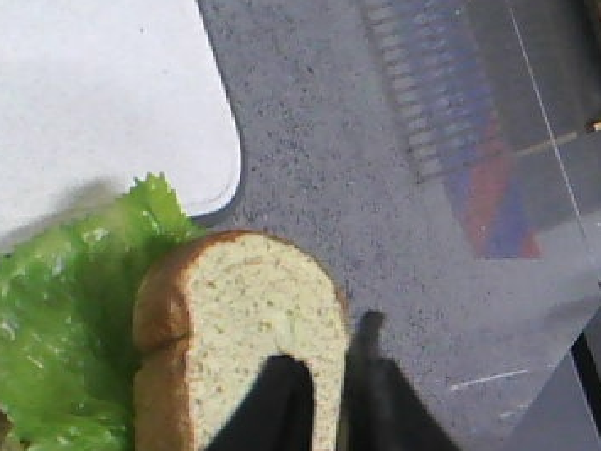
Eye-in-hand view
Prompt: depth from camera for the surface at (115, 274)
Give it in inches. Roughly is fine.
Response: 10 inches

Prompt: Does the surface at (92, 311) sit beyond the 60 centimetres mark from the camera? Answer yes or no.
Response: no

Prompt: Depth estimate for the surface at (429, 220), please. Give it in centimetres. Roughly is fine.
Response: 57 centimetres

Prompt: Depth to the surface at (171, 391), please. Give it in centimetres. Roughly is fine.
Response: 22 centimetres

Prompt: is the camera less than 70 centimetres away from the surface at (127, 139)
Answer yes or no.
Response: yes

